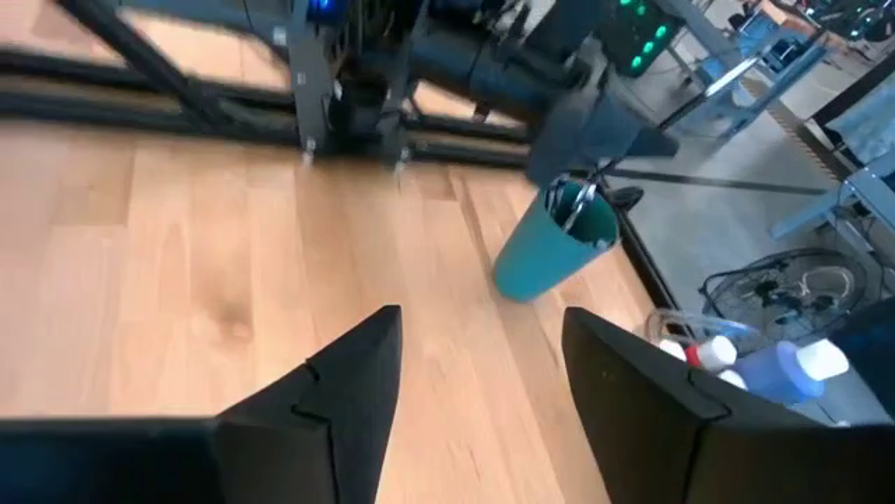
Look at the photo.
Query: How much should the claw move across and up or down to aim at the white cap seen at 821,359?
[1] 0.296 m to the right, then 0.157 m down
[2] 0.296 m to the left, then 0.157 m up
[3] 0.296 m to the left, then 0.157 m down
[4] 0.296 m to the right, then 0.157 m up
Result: [1]
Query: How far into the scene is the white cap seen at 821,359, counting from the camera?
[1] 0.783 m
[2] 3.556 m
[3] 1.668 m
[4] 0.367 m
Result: [4]
